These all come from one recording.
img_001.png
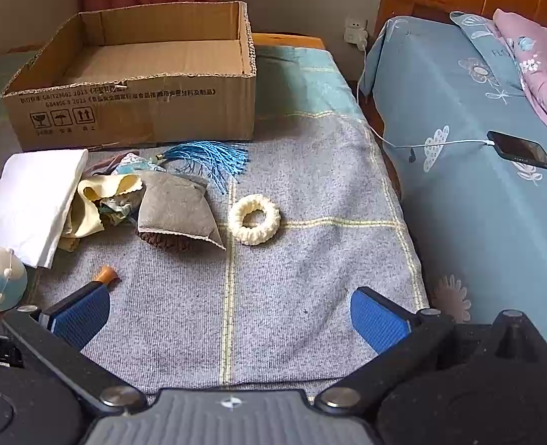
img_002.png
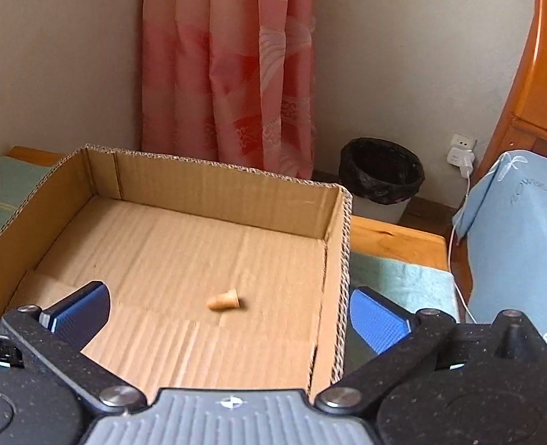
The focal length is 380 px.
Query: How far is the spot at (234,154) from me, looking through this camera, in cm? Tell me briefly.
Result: About 80.5 centimetres from the camera.
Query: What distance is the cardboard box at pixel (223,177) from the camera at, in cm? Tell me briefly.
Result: Looks like 32.7 centimetres.
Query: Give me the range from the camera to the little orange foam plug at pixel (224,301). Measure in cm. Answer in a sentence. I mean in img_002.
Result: It's about 28.6 centimetres away.
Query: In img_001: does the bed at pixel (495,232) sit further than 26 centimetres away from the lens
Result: Yep
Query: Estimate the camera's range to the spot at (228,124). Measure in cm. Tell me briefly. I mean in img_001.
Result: Looks like 35.1 centimetres.
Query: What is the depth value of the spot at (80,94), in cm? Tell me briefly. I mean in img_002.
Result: About 55.3 centimetres.
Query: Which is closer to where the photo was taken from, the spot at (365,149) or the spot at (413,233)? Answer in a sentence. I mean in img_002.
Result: The closer one is the spot at (413,233).
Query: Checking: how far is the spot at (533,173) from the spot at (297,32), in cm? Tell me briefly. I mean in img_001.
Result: Looks like 103.2 centimetres.
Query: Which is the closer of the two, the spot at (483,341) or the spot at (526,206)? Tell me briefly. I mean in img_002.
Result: The spot at (483,341), by the look of it.
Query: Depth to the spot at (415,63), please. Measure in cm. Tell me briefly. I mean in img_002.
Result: Approximately 98.0 centimetres.
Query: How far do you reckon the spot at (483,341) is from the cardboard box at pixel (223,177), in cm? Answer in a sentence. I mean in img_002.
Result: My estimate is 27.5 centimetres.
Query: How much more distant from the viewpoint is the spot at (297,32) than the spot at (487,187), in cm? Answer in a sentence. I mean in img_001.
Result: That's about 68.7 centimetres.
